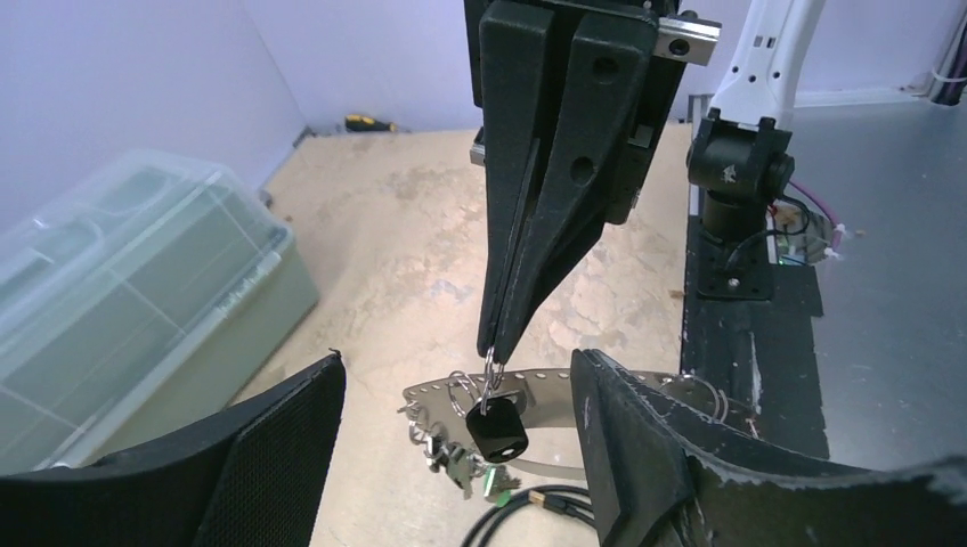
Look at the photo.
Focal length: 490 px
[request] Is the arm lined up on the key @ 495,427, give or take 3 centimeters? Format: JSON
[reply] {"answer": false}
